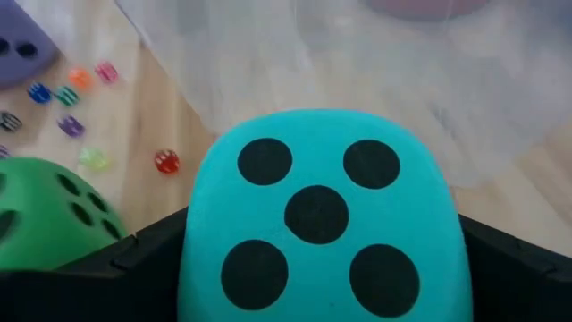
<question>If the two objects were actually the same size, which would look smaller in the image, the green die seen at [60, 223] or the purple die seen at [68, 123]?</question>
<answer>the purple die</answer>
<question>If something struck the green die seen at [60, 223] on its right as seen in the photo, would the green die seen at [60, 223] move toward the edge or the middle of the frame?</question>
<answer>the edge</answer>
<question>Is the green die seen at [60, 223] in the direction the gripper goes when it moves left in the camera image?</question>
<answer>yes</answer>
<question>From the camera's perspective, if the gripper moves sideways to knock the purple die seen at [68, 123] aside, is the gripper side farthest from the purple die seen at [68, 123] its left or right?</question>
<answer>right</answer>
